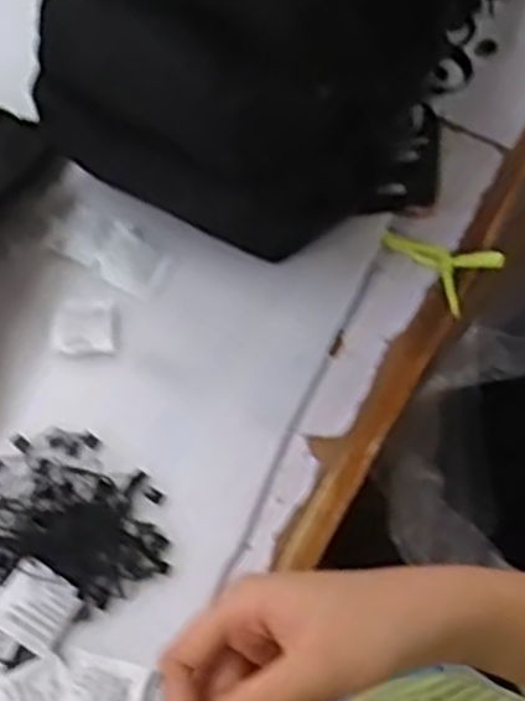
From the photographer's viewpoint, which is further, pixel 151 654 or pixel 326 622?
pixel 151 654

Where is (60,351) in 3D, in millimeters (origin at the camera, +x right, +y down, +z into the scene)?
(-123, 0, 570)

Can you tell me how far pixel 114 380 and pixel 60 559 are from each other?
12.1 centimetres

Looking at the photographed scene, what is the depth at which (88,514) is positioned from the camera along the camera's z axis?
1.693ft

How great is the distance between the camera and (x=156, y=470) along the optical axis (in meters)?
0.541

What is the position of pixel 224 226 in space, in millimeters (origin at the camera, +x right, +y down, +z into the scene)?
(-24, -77, 596)

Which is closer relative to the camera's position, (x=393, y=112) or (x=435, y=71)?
(x=393, y=112)

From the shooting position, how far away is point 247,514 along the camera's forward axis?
53.9 centimetres

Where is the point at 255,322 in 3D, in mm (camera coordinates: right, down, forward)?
(-5, -17, 604)

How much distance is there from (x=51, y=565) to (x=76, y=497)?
4.6 cm

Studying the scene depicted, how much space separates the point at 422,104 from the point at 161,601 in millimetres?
362

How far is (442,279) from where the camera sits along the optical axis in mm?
631

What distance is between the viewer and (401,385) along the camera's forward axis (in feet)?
1.957

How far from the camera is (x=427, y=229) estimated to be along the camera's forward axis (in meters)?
0.646

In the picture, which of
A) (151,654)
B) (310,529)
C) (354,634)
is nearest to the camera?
(354,634)

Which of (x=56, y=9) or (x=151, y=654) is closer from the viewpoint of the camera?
(x=151, y=654)

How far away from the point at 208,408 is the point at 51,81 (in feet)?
0.707

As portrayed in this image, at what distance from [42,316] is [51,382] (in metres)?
0.044

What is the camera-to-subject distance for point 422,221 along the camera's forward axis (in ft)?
2.118

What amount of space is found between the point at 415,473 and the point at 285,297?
204mm

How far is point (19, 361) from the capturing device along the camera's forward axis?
562mm

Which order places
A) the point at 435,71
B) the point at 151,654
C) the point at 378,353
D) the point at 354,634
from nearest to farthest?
the point at 354,634
the point at 151,654
the point at 378,353
the point at 435,71

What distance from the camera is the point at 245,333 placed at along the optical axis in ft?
1.972
